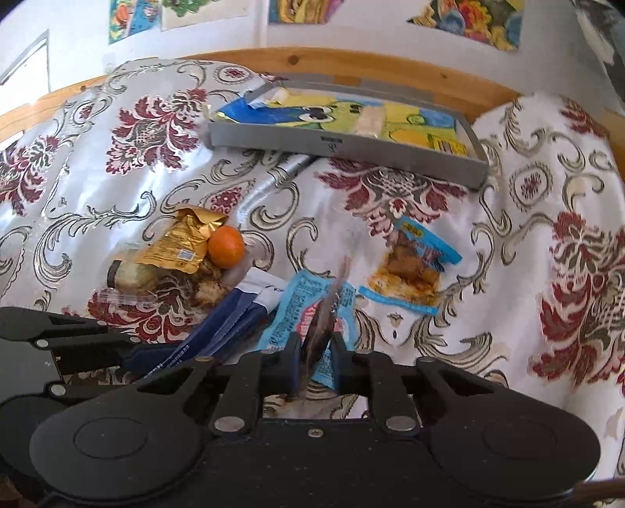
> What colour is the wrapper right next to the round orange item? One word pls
Gold
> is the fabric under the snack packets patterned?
Yes, it has a floral pattern.
> Is pixel x=361, y=120 nearer to the camera than pixel x=370, y=48, or the other way round?
pixel x=361, y=120
> Could you estimate how far the grey tray at pixel x=351, y=150 is from the camera? (in inches) Round it. Write numbers in words.
twelve inches
> depth from camera for pixel x=129, y=131
(in inches) Round it. Write numbers in words.
thirteen inches
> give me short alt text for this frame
A black gripper reaches over snack packets and a shallow grey box on a patterned cloth.
> Depth-wise, pixel x=401, y=37 or pixel x=552, y=313: which comes first?
pixel x=552, y=313
